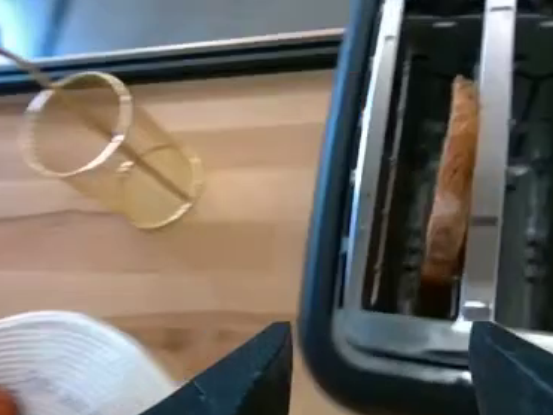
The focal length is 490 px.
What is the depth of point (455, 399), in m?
0.168
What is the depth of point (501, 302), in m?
0.174
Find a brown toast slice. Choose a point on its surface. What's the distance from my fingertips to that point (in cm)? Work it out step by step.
Where the fingertips would meet: at (396, 351), depth ≈ 10.9 cm
Brown toast slice: at (446, 177), depth ≈ 18.2 cm
Forward = object depth - fingertip depth = 18.2 - 10.9 = 7.3 cm
Right of the fingertips ≈ 2.6 cm
Down from the fingertips ≈ -5.2 cm
Total distance = √(forward² + right² + down²) = √(7.3² + 2.6² + (-5.2)²) = 9.3 cm
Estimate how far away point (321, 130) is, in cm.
41.5
